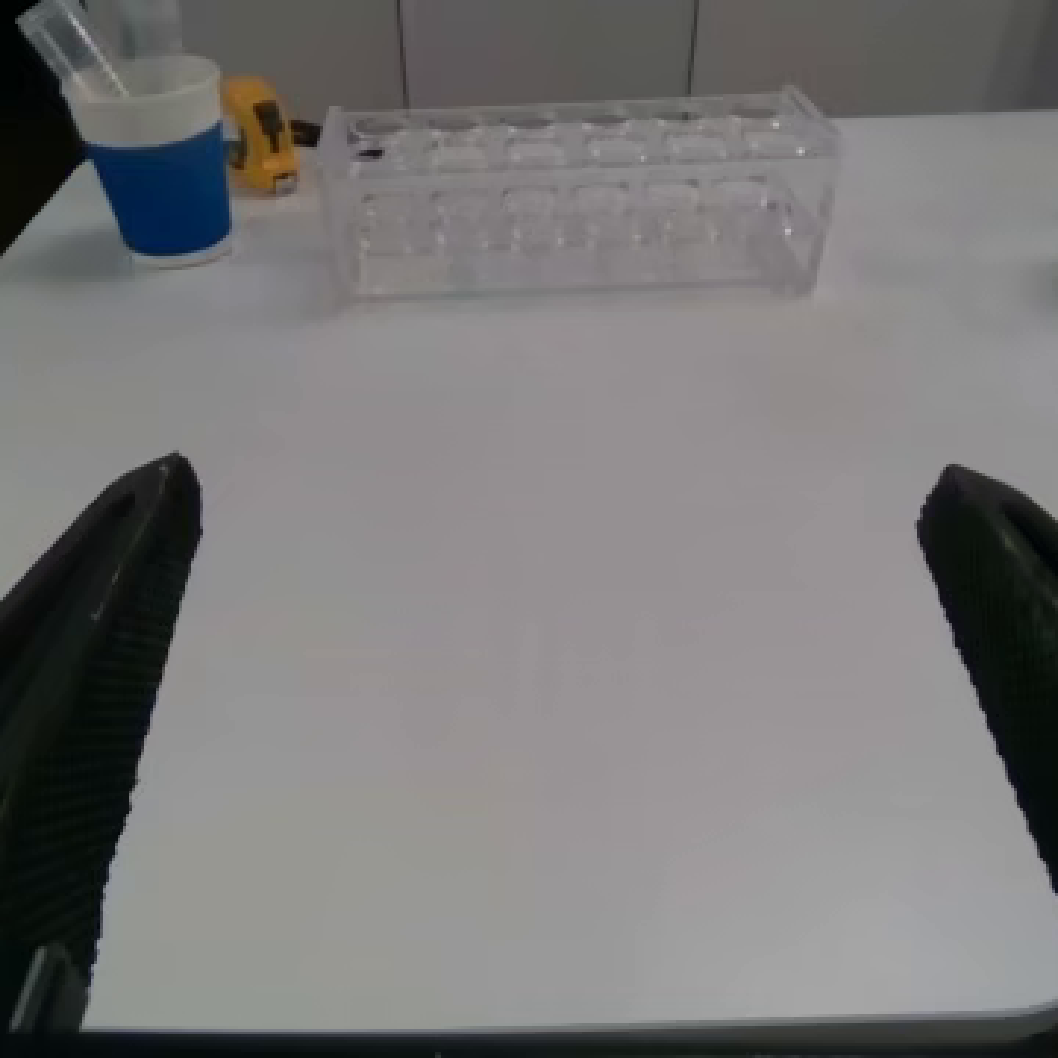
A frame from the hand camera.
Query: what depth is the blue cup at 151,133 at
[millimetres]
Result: The camera is 462 millimetres from the blue cup at 151,133.
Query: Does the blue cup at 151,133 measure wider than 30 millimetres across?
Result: yep
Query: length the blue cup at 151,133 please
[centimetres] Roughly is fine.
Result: 10 centimetres.
